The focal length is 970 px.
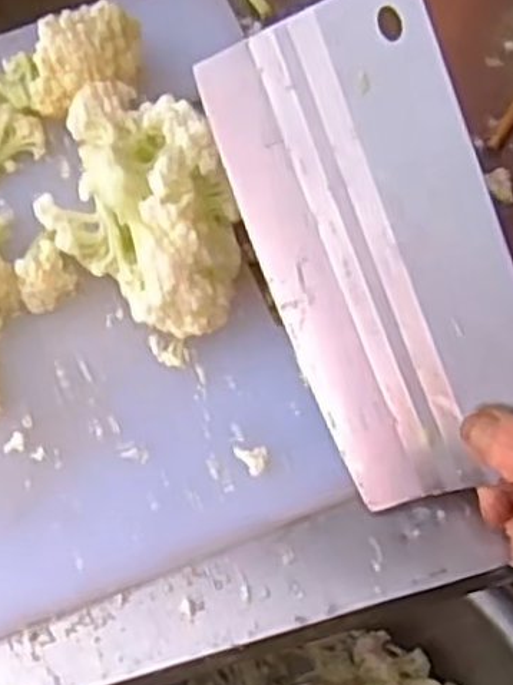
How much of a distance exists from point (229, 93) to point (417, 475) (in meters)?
0.164

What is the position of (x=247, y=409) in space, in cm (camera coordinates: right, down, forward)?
(-0.4, 3.0, 42.2)

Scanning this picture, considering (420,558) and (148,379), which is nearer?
(420,558)

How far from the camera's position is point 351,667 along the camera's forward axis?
0.855 meters

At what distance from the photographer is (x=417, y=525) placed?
40.0cm

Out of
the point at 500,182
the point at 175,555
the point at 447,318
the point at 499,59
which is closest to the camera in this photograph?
the point at 447,318

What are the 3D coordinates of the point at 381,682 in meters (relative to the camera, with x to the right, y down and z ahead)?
(0.109, 0.296, 0.818)

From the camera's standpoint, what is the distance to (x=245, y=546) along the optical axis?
0.403m

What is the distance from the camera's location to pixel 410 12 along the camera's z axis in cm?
33.6

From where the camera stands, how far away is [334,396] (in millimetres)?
390

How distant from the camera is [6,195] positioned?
49.7 cm

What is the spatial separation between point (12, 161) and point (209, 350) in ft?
0.506

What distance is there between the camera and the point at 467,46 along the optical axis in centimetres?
53.9

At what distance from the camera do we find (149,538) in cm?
39.8

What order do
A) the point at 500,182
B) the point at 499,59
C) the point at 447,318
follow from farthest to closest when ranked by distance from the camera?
the point at 499,59, the point at 500,182, the point at 447,318

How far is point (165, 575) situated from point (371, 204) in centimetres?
17.3

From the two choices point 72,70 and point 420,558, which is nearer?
point 420,558

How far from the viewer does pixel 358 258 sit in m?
0.370

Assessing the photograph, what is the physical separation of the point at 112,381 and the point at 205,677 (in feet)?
1.669

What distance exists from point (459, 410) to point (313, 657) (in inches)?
22.49

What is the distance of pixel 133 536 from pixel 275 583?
0.062 m

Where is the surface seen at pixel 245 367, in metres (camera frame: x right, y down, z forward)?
(-0.005, 0.012, 0.431)

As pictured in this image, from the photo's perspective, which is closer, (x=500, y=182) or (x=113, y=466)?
(x=113, y=466)
